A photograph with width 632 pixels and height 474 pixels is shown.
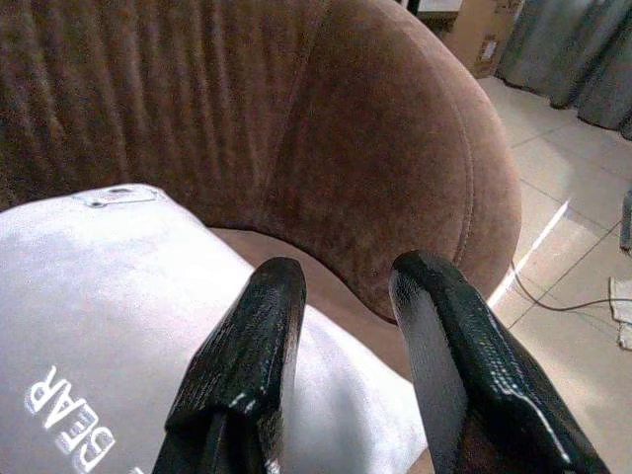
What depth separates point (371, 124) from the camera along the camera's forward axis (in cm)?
46.8

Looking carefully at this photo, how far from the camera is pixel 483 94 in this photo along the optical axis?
1.541 feet

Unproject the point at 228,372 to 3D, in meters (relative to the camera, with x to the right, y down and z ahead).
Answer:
(-0.013, 0.021, 0.061)

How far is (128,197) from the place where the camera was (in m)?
0.391

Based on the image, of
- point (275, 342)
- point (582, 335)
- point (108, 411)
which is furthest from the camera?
point (582, 335)

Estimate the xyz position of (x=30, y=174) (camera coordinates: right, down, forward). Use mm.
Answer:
(-346, -72, 487)

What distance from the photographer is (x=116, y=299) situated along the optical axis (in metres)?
0.264

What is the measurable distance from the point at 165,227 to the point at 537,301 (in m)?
1.086

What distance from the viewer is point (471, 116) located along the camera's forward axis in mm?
443

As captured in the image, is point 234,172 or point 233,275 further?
point 234,172

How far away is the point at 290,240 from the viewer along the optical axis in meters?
0.602

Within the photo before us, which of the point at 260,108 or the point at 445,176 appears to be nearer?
the point at 445,176

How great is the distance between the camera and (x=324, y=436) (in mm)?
237

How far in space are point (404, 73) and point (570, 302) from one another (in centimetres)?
98.7

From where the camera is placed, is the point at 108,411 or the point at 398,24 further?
the point at 398,24

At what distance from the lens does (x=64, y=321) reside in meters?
0.251

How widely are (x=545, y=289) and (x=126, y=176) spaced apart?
44.50 inches

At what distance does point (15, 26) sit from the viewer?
1.441 feet

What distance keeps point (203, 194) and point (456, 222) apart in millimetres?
337

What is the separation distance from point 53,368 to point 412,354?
232mm

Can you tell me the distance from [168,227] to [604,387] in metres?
1.059

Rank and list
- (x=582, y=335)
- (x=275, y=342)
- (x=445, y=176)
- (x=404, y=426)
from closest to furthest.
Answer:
(x=275, y=342) → (x=404, y=426) → (x=445, y=176) → (x=582, y=335)

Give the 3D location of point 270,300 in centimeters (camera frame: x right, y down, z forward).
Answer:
(-0.9, 1.2, 7.5)
